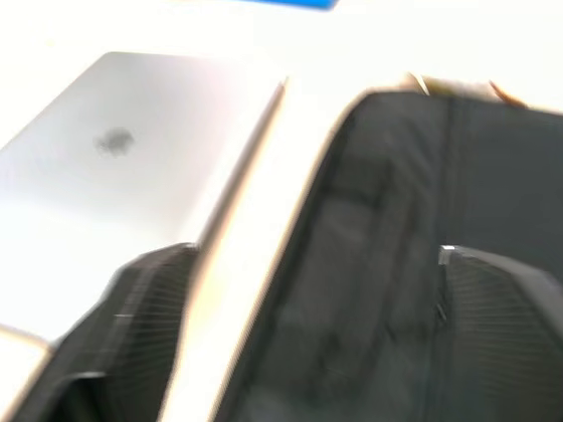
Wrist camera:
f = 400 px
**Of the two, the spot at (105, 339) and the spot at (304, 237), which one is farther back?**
My answer is the spot at (304, 237).

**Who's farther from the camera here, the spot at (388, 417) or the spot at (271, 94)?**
It's the spot at (271, 94).

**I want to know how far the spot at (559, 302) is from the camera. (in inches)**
Roughly 2.6 in.

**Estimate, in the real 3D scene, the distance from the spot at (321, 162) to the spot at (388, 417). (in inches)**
My estimate is 7.2 in.

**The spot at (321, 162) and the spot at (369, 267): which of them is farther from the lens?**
The spot at (321, 162), it's more distant.

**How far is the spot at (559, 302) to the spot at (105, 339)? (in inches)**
Around 3.0 in, point to point.

